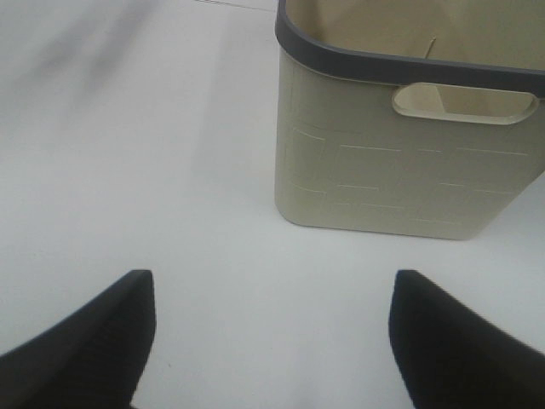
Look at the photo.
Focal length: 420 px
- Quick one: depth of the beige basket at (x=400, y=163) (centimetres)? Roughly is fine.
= 33
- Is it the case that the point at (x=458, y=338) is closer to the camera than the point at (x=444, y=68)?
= Yes.
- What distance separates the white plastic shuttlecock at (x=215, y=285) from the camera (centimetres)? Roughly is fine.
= White plastic shuttlecock not found.
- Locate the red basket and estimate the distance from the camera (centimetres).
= Not found.
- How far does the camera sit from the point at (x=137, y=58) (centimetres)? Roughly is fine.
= 58
